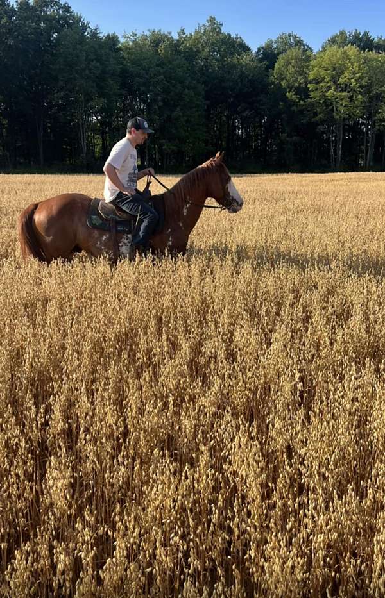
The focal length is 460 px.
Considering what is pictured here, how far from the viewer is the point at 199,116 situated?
55688mm

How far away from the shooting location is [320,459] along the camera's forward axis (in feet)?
7.86

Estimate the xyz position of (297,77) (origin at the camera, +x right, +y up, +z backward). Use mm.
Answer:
(13806, 29132, -60469)

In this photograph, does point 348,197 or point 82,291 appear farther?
point 348,197

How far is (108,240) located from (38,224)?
1023mm

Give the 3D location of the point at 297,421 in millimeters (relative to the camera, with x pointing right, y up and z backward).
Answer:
(646, -754, -2828)

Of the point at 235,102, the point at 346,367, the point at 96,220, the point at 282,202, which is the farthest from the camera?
the point at 235,102

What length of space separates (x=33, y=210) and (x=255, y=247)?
3700mm

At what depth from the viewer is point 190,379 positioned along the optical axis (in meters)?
3.35

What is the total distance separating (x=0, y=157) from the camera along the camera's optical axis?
48406 millimetres

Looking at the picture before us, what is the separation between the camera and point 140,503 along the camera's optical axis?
2.26m

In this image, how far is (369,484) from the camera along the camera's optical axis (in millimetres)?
2232

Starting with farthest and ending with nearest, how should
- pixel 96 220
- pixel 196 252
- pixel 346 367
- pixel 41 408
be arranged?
pixel 196 252 > pixel 96 220 > pixel 346 367 > pixel 41 408

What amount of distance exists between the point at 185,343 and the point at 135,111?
5570 centimetres

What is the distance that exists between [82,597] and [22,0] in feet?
191

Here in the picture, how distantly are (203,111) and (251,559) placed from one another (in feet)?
196

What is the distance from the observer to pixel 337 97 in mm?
56000

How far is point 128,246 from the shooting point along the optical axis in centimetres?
655

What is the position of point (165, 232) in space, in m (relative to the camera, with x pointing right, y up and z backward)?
(-0.40, 0.96, -6.70)

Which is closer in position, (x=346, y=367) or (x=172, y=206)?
(x=346, y=367)

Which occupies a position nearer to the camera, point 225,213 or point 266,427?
point 266,427

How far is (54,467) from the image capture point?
2441 millimetres

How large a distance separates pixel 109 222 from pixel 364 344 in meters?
3.91
